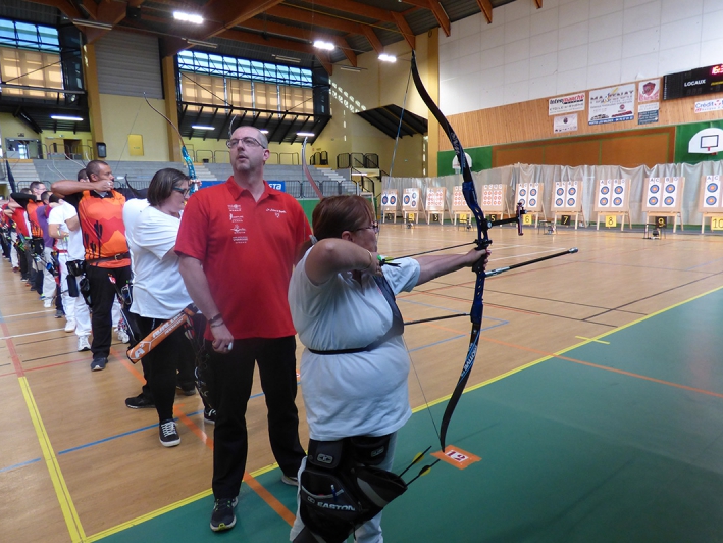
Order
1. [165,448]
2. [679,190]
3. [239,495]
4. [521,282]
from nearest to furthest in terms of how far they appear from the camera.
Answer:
[239,495]
[165,448]
[521,282]
[679,190]

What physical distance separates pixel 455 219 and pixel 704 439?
15.7 meters

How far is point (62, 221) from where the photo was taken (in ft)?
14.0

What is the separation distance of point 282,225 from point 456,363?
6.41 ft

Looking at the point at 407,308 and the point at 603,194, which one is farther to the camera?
the point at 603,194

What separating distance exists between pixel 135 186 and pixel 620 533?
56.8 ft

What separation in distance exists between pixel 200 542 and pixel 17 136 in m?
26.5

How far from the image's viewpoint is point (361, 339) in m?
1.16

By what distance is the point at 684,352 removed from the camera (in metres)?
3.26

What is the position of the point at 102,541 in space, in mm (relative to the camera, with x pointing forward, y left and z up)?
(1624, 873, -910)

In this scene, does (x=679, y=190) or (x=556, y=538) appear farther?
(x=679, y=190)

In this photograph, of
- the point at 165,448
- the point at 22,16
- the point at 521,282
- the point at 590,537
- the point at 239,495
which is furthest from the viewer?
the point at 22,16

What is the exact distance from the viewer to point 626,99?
46.2ft

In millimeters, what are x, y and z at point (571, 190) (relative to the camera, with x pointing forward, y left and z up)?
(14767, -6524, 2515)

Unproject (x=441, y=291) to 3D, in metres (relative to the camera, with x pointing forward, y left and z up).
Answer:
(5.84, -0.98, -0.24)

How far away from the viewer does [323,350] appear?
47.0 inches

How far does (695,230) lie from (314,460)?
1463 cm

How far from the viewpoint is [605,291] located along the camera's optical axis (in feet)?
17.5

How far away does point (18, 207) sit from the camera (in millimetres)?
7001

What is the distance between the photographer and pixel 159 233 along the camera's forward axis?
7.32ft

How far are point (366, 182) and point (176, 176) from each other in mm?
21032

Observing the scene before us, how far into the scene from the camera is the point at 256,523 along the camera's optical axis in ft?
5.54

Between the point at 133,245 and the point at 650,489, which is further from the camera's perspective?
the point at 133,245
